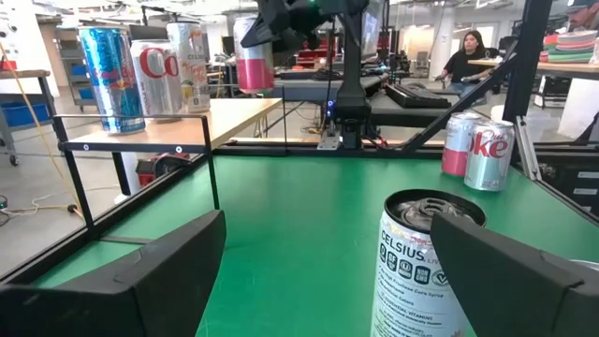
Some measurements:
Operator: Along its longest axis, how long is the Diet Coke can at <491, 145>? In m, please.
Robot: 0.121
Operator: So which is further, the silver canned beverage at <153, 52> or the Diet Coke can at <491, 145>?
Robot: Diet Coke can
